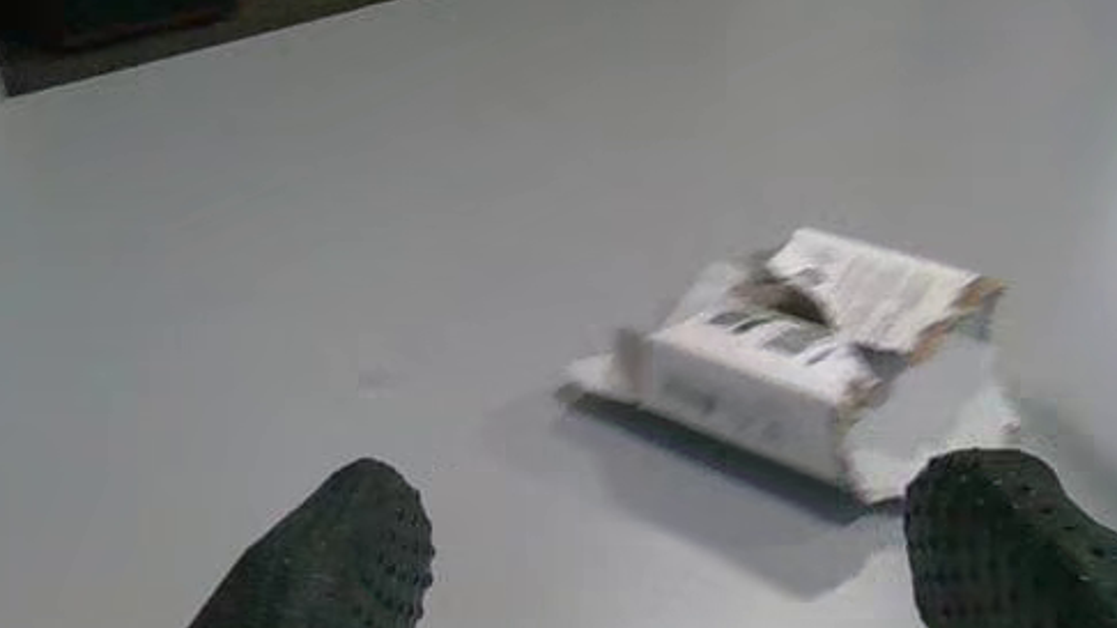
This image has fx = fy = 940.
Report the depth value at the torn white cardboard box. Give it in centimeters. Tell me briefly.
Roughly 24.9cm from the viewpoint.

Would the torn white cardboard box make it through a 6.7cm-wide passage?
no

